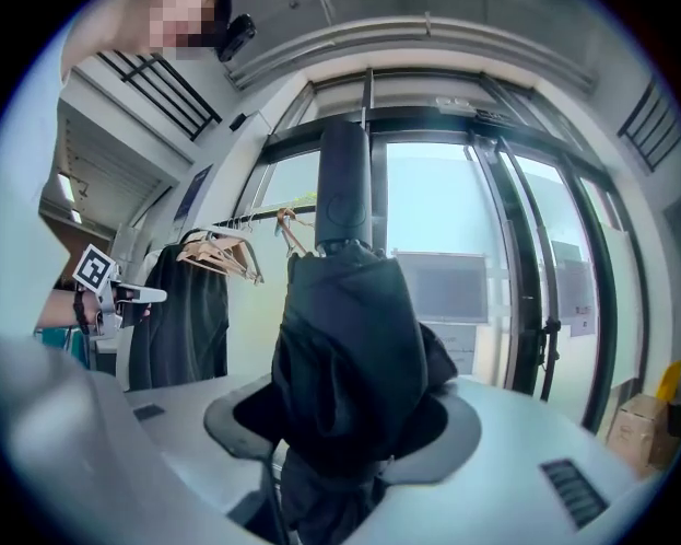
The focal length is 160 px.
**Question:** Is distance camera to the umbrella at pixel 350,356 smaller than 10 centimeters? Answer yes or no.
**Answer:** yes

**Question:** Is distance camera to the spot at 244,178 smaller than 300 centimeters? Answer yes or no.
**Answer:** yes

**Question:** Is distance camera to the spot at 260,236 smaller than 82 centimeters? Answer yes or no.
**Answer:** no

**Question:** Is distance camera to the spot at 196,332 smaller than 50 centimeters? Answer yes or no.
**Answer:** no

**Question:** Is distance camera to the spot at 409,217 smaller than 98 centimeters? Answer yes or no.
**Answer:** yes

**Question:** Is distance camera to the spot at 481,377 smaller than 20 centimeters? Answer yes or no.
**Answer:** no

**Question:** How far is the spot at 450,157 from where the picture was taken in centimeters?
**Answer:** approximately 78.9 centimeters

**Question:** camera to the spot at 333,132 distance pls
(in centimeters)
**Answer:** approximately 9.4 centimeters

